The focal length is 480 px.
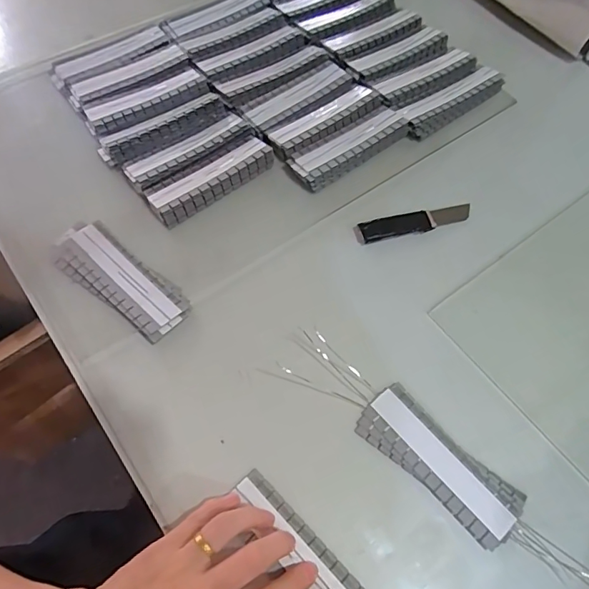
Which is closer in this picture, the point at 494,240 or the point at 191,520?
the point at 191,520

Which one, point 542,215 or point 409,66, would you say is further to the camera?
point 409,66

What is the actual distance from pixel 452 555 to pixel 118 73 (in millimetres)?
558

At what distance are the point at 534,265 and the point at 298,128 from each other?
26.7 centimetres

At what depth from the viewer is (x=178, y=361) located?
1.303ft

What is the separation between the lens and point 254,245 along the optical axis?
1.472 ft

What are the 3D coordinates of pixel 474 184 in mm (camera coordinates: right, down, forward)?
(183, -111, 488)

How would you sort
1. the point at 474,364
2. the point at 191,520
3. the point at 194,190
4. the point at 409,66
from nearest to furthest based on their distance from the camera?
the point at 191,520
the point at 474,364
the point at 194,190
the point at 409,66

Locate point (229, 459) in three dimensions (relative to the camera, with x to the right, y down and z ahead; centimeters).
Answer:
(-5.0, 12.6, 36.6)

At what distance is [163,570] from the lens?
0.961 feet

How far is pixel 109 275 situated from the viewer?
16.23 inches

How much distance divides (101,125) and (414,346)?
1.252 ft

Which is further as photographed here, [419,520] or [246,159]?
[246,159]

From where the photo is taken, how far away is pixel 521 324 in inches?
16.35

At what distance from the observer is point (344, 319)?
41.7cm

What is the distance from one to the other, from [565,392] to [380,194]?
9.48 inches

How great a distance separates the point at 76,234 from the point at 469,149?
1.322 ft

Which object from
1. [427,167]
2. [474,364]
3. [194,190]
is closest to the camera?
[474,364]

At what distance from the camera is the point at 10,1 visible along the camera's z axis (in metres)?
0.66

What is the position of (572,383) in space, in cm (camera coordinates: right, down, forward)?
(22.5, 7.2, 38.9)

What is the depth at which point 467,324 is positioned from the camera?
413 millimetres

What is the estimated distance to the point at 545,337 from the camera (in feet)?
1.35

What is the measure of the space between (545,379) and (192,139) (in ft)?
1.29
